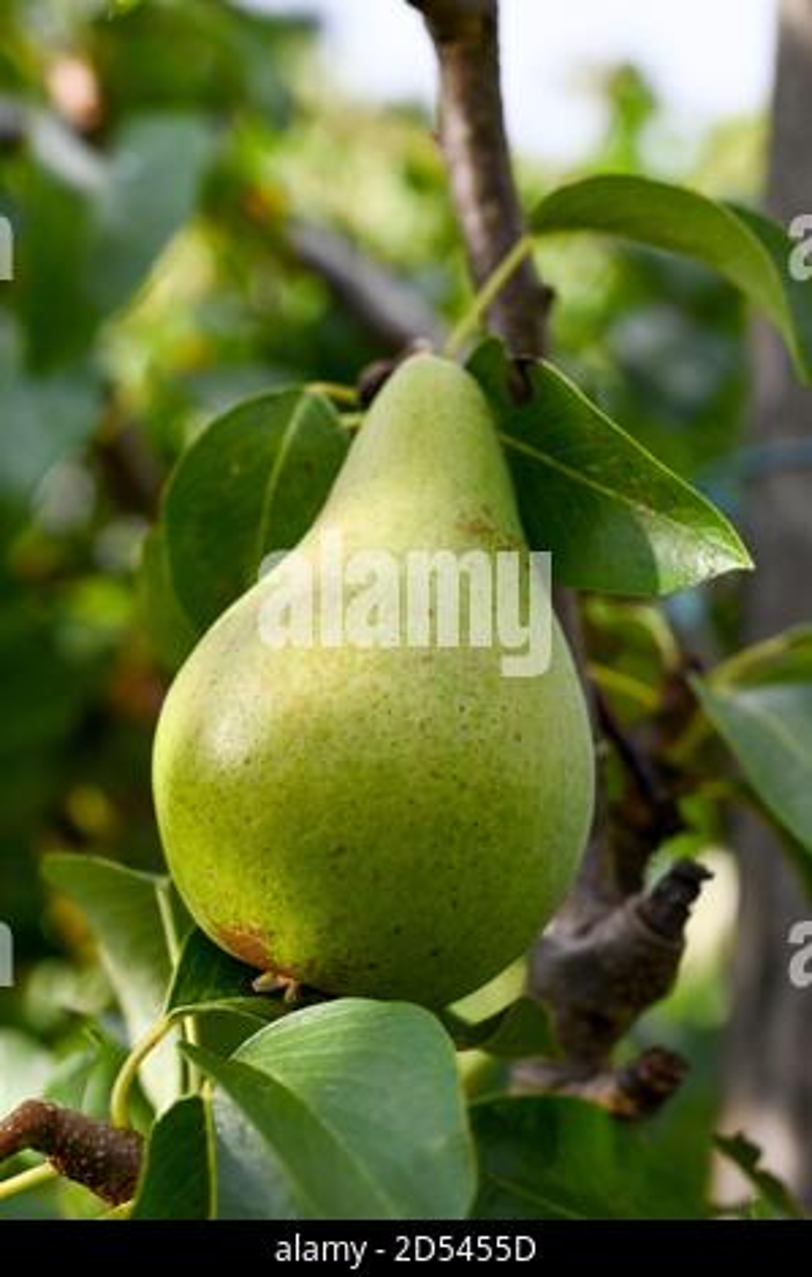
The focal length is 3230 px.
Query: How long is the twig at pixel x=609, y=1082 from one end to the other? [centimeters] Answer in JSON.
Result: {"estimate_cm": 3.0}
Query: Hey, how wide's the green leaf at pixel x=343, y=1118? [centimeters] Answer in JSON.
Result: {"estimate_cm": 3.5}
Query: How far away from the viewer does the twig at pixel x=609, y=1082 sit? [centimeters] Answer in JSON.
Result: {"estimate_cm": 59.9}
Query: Tell me how long the pear at pixel x=378, y=740 is, end to end. [centimeters] Answer in JSON.
Result: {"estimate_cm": 9.4}
Query: Quick check: width of the pear at pixel x=378, y=740? [centimeters] Answer in JSON.
Result: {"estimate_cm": 6.4}
